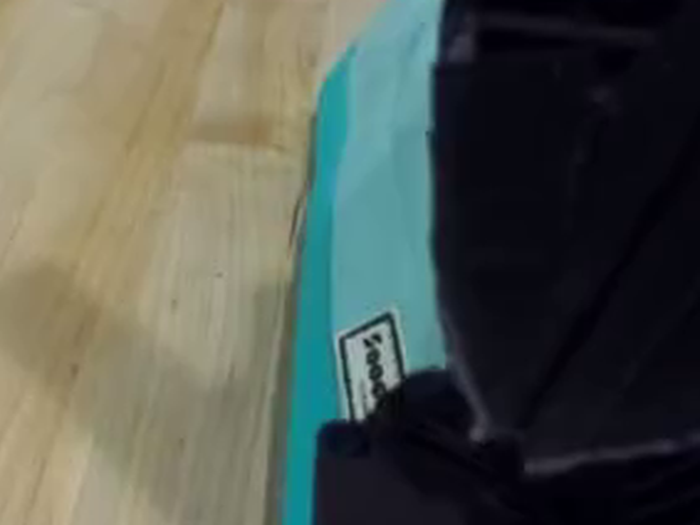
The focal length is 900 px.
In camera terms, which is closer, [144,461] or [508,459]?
[508,459]

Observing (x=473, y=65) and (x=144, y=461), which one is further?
(x=144, y=461)

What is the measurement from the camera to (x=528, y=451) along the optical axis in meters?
0.134

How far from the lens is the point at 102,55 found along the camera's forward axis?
367 millimetres

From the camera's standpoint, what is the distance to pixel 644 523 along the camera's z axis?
0.115 meters

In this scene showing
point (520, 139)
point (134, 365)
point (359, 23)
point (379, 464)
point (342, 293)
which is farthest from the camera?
point (359, 23)

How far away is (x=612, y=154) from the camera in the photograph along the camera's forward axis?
0.457 ft

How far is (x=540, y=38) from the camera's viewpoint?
5.63 inches

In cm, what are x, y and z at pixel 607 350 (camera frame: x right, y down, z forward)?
(4.0, 1.4, 14.1)

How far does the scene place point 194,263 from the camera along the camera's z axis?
0.303m

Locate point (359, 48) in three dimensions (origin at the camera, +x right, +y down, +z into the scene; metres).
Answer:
(0.003, -0.072, 0.311)

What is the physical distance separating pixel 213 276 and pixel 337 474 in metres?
0.188

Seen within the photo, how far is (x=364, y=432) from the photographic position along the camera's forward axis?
0.419 ft

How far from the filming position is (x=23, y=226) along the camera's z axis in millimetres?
301

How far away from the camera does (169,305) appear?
0.289 m

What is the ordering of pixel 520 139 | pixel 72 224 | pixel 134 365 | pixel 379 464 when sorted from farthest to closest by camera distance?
pixel 72 224
pixel 134 365
pixel 520 139
pixel 379 464

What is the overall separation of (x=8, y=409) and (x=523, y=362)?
16.7 cm

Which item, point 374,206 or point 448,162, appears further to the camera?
point 374,206

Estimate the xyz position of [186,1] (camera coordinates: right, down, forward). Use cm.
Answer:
(-7.2, -11.5, 40.2)

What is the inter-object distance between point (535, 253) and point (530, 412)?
0.99 inches

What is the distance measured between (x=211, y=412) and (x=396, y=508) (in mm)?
159

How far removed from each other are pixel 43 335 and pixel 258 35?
0.586ft

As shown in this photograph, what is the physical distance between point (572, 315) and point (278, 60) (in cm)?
26.5
